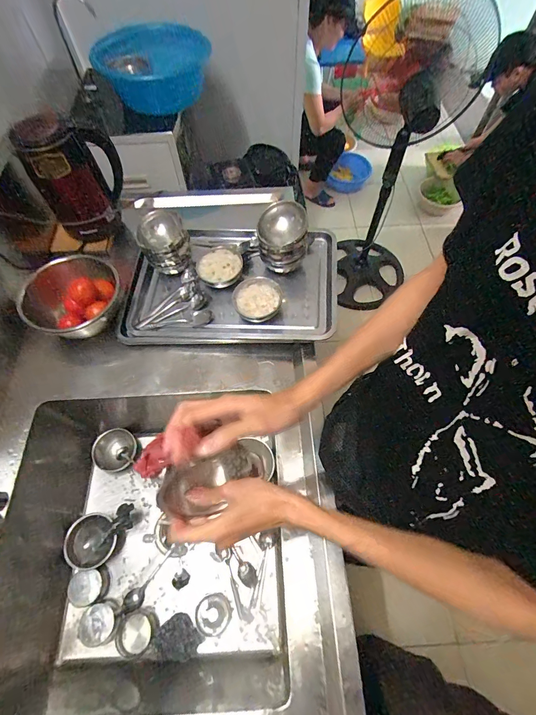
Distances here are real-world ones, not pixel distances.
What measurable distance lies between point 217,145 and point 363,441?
123.0 cm

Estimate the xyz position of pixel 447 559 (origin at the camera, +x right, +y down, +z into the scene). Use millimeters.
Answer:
(176, 198, 329)

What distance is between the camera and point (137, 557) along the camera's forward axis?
825 mm

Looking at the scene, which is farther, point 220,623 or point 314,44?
point 314,44

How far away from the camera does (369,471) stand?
0.522m

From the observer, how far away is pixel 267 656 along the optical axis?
0.724 metres

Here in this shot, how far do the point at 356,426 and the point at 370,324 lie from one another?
19.6 cm

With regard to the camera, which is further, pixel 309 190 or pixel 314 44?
pixel 309 190

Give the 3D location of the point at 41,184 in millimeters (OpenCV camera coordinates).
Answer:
(-537, -410, 796)

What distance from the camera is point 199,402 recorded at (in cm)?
36.2

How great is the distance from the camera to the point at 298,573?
22.51 inches

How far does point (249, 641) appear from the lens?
0.741m

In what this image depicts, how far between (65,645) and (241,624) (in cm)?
38.7

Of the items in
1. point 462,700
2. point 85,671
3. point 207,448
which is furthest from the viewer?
point 85,671

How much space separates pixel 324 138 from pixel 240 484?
7.647 ft

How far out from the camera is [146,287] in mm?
834

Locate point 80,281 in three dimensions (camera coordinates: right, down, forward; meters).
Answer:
(-0.433, -0.174, 0.775)

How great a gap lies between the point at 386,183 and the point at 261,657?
5.464 ft

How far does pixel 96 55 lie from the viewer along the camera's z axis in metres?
1.163

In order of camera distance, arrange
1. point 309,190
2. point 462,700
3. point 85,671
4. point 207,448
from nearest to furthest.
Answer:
point 207,448 → point 462,700 → point 85,671 → point 309,190

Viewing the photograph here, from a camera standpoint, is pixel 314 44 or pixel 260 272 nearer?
pixel 260 272

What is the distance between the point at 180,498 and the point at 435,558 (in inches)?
10.95

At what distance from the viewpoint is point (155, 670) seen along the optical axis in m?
0.701
